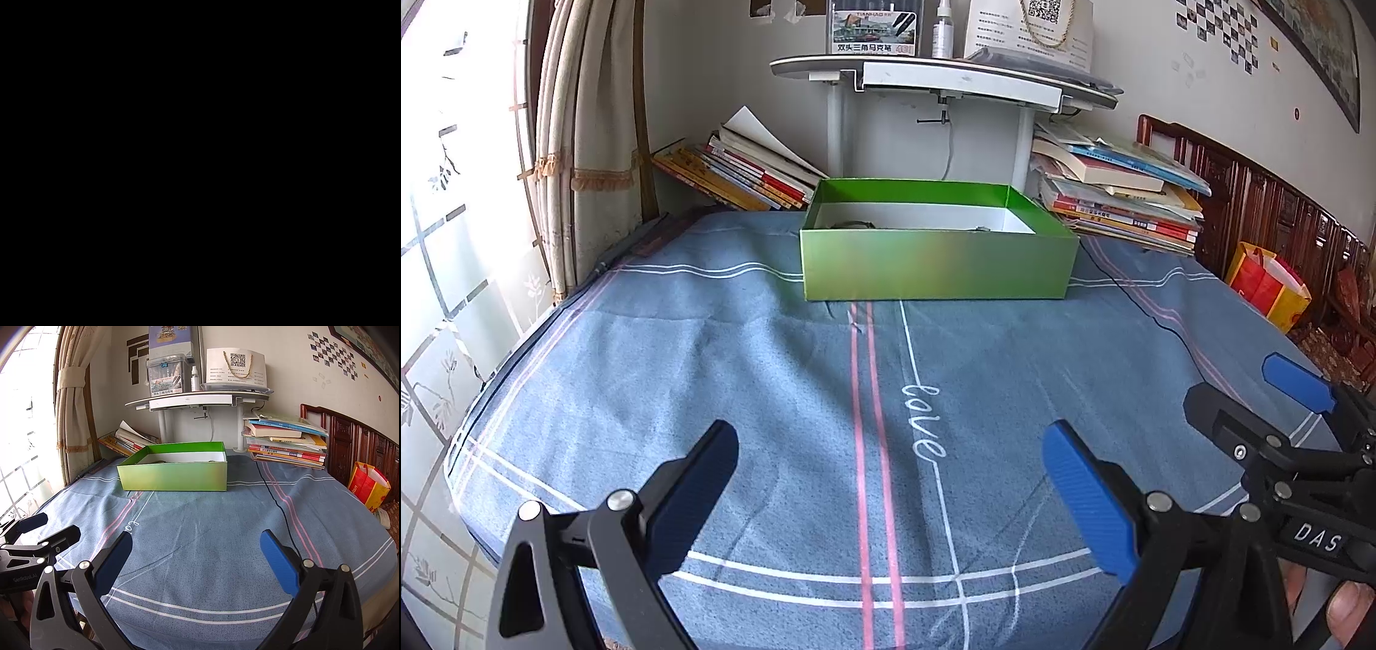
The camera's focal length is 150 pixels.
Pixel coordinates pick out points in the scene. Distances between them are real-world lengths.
est. distance the spot at pixel column 155, row 494 to the spot at pixel column 226, row 522: 18.6 centimeters.
the spot at pixel column 283, row 429 distance from lens: 40.8 centimeters.
camera-nearest of the spot at pixel column 299, row 409 and the spot at pixel column 321, row 499: The spot at pixel column 321, row 499.
the spot at pixel column 226, row 522 z-depth: 26.7 centimeters.
